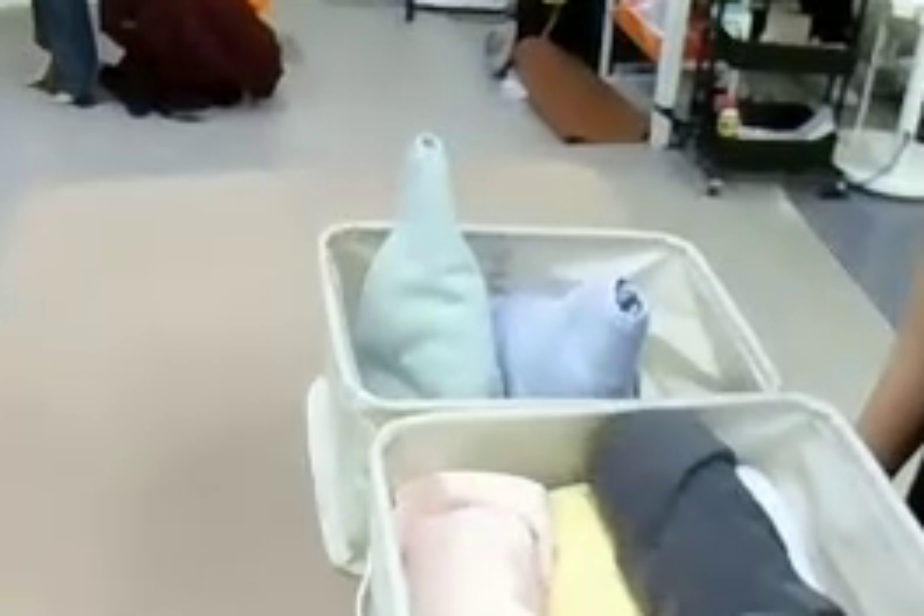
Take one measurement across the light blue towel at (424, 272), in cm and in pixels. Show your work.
Actual size ≈ 7.8 cm
Edge pixels: (365, 281), (476, 266)
Size in the image = √((476 - 365)² + (281 - 266)²) = 112 px
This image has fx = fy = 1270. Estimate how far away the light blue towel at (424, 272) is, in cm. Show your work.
Depth = focal length × actual size / size in the image = 1270 × 7.8 / 112 = 88.4 cm
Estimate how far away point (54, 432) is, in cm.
88.1
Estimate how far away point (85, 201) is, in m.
1.166
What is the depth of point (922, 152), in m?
3.556
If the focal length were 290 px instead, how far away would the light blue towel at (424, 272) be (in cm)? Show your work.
Depth = focal length × actual size / size in the image = 290 × 7.8 / 112 = 20.2 cm
